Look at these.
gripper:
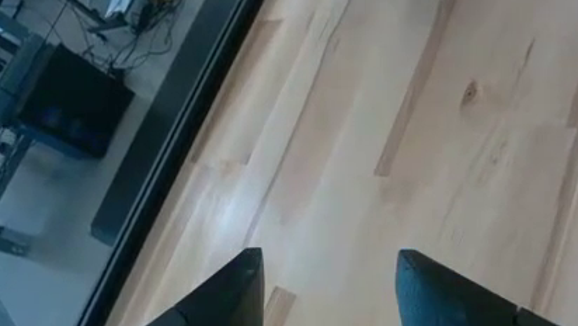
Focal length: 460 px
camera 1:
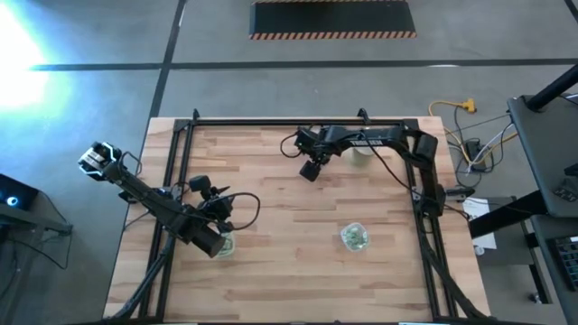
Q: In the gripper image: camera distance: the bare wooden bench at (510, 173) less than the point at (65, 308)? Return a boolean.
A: True
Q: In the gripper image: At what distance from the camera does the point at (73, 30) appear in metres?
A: 3.379
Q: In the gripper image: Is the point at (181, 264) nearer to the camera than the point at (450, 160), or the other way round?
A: point at (450, 160)
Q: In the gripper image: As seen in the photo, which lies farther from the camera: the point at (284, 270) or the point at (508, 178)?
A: point at (284, 270)
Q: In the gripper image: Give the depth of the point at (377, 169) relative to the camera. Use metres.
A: 0.315
